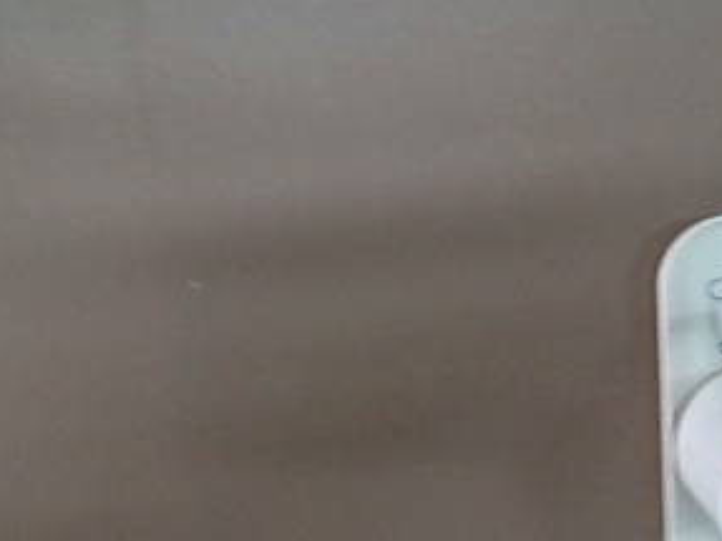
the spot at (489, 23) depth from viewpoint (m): 0.486
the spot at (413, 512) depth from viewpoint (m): 0.534
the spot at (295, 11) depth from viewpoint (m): 0.481
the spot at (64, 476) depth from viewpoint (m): 0.521
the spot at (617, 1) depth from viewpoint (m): 0.487
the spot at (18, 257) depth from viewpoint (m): 0.498
